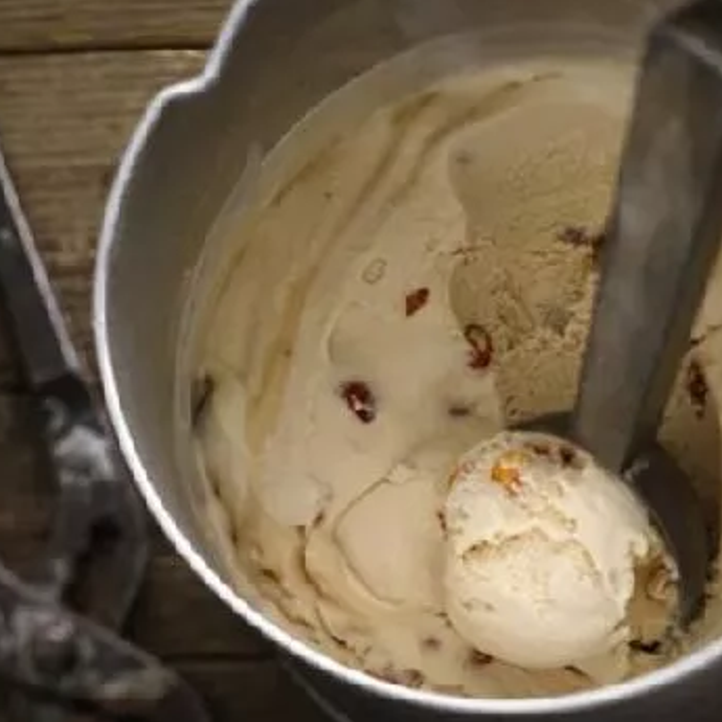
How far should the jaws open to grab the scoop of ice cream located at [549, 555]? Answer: 5.7 cm.
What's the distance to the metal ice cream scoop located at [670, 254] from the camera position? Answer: 67.3 cm.
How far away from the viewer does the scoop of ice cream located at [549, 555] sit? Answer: 75.1 cm.
